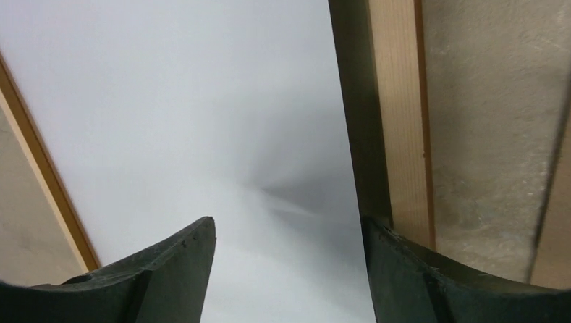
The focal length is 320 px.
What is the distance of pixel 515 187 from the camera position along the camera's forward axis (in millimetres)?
123

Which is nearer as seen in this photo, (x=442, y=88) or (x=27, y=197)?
(x=442, y=88)

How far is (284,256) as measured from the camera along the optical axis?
20.1 cm

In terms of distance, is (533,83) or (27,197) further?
(27,197)

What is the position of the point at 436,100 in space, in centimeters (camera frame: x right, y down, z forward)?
(6.1, -2.5, 12.7)

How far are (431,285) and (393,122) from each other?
2.62 inches

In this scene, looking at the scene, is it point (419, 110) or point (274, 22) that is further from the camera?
point (274, 22)

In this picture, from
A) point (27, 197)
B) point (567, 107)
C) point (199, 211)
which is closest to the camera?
point (567, 107)

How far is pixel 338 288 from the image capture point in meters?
0.19

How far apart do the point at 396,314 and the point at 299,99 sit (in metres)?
0.10

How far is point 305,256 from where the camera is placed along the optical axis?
192mm

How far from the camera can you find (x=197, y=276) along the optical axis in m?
0.12

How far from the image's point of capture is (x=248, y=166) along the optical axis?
0.19 meters

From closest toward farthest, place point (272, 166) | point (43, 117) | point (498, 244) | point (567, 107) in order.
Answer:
point (567, 107), point (498, 244), point (272, 166), point (43, 117)

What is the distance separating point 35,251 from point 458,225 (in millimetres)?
525

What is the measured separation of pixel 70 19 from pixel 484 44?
0.25 meters

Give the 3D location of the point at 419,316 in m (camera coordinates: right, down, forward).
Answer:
(0.036, 0.041, 0.081)

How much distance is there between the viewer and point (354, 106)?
144mm

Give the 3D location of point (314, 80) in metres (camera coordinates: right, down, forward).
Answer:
(0.014, -0.038, 0.149)

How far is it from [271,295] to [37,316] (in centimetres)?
19.1

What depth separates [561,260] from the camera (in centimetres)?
12.2

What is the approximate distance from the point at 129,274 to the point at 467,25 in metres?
0.13

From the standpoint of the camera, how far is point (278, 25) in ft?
0.48
